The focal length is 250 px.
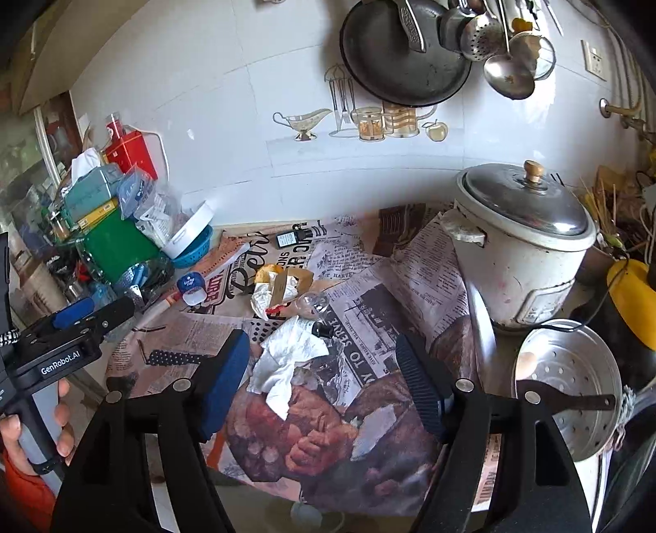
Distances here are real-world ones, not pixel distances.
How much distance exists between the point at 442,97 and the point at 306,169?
32.9 centimetres

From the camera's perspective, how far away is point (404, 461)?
0.230m

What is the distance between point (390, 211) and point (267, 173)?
0.301 meters

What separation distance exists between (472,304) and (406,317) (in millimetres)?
120

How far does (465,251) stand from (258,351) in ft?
1.174

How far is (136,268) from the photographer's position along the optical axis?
538 millimetres

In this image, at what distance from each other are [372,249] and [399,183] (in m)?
0.159

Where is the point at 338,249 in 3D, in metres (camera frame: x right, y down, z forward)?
(0.039, -0.049, 0.566)

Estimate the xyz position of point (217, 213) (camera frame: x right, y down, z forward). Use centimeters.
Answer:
(-29.9, -16.7, 67.4)

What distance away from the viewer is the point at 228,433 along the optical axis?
0.956 feet

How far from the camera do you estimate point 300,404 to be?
0.319 meters

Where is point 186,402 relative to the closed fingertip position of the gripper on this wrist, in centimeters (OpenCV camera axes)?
(-4.6, 0.7, -6.2)

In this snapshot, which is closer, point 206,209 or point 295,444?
point 295,444

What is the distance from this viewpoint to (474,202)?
0.858ft

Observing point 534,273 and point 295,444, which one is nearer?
point 534,273

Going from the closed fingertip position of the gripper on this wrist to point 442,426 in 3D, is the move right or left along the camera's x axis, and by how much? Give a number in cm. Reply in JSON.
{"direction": "right", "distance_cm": 3.6}

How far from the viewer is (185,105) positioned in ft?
1.521

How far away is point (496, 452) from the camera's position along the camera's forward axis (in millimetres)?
196

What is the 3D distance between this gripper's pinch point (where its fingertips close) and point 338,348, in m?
0.265

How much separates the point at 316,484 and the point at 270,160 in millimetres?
611

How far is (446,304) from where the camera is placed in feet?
1.082

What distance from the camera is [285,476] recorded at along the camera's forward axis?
0.239 metres

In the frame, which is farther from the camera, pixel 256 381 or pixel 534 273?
pixel 256 381

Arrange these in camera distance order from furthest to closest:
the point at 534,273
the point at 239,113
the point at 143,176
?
the point at 143,176 → the point at 239,113 → the point at 534,273

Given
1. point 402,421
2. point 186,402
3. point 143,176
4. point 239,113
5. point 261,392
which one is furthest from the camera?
point 143,176

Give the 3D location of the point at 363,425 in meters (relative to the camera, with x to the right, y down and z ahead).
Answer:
(0.056, 0.199, 0.279)

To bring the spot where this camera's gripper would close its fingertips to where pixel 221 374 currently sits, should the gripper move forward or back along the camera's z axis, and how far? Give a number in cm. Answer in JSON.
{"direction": "back", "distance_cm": 4.5}
